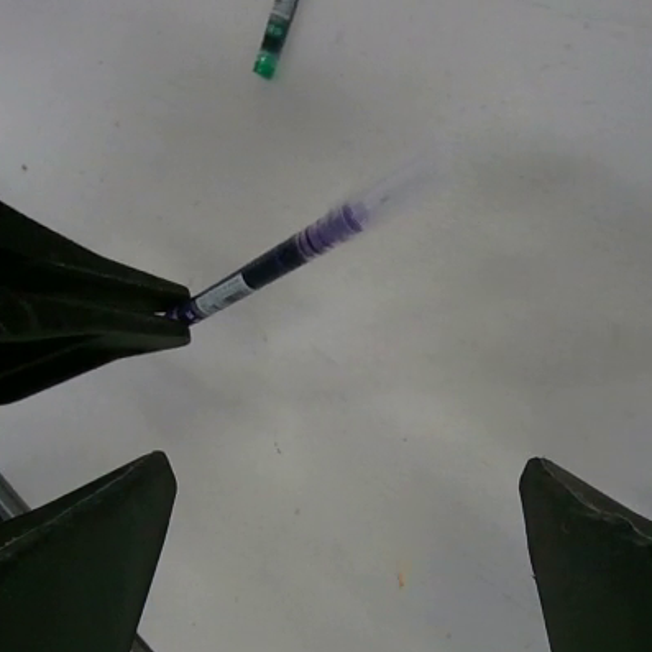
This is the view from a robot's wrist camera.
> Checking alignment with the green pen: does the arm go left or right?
left
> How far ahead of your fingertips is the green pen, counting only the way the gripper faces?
26 centimetres
